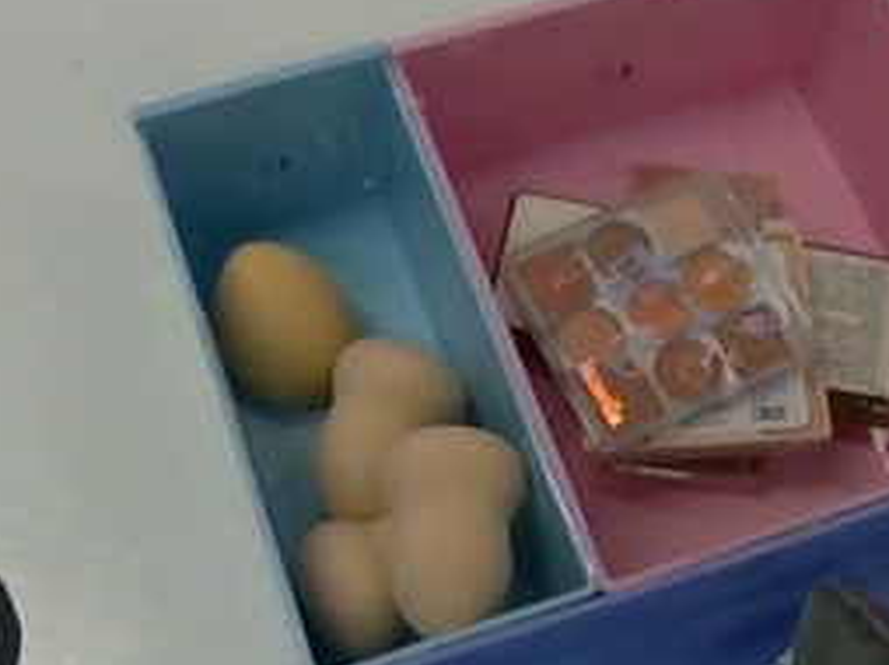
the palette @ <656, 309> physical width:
7 centimeters
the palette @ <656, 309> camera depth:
39 centimeters
